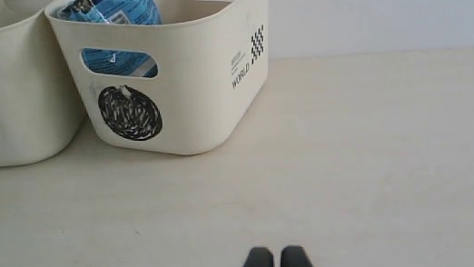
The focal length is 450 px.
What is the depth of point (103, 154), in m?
0.482
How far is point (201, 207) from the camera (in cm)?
40.6
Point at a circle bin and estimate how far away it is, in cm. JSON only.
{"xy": [202, 95], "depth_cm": 43.1}
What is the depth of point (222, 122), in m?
0.469
